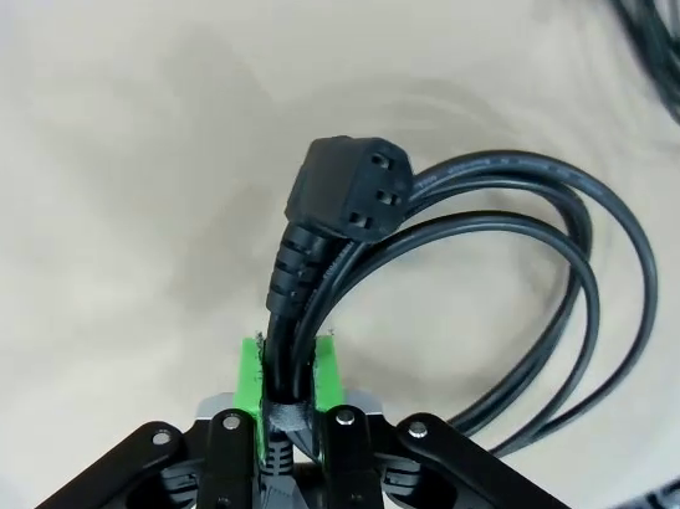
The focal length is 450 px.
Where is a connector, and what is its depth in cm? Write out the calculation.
Location: (354, 183)
Endpoints: (339, 237), (364, 138)
Apparent size = sqrt((364 - 339)^2 + (237 - 138)^2) = 102 px
True size: about 2.4 cm
Depth = focal length * true size / apparent size = 450 * 2.4 / 102 = 10.6 cm
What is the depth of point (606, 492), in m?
0.281
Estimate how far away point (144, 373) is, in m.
0.198
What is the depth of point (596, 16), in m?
0.140
